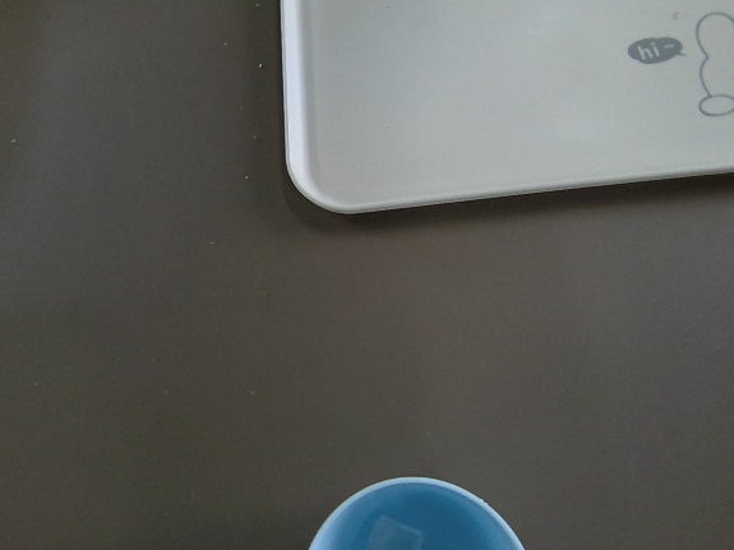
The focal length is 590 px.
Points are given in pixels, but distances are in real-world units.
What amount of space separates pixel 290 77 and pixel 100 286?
156mm

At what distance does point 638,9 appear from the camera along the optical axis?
0.329 meters

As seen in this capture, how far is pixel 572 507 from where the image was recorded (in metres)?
0.265

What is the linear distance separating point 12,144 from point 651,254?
0.363 meters

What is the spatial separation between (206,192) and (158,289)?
2.34 inches

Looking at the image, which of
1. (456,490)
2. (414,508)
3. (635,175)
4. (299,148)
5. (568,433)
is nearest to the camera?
(456,490)

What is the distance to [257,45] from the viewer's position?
0.351 meters

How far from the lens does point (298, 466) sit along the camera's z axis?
282 millimetres

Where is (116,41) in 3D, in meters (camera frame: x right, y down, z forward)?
(-0.155, -0.145, 0.362)

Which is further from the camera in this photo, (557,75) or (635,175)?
(557,75)

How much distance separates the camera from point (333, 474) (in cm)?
27.9

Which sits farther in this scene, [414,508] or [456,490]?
[414,508]

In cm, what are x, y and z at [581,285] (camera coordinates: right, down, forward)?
(10.5, 0.5, 29.2)

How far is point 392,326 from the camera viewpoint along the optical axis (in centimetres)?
29.6

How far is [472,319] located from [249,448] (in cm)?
12.6

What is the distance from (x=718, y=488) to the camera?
0.857ft

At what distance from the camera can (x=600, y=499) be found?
265 millimetres

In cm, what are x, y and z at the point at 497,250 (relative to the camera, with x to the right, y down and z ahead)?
(6.6, -1.2, 30.1)

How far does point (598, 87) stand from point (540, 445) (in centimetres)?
19.1

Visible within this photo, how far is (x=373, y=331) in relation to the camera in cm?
29.6

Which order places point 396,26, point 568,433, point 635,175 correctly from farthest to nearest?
point 396,26 > point 635,175 > point 568,433

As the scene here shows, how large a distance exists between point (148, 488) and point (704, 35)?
0.373 m

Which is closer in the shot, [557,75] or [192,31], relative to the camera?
[557,75]
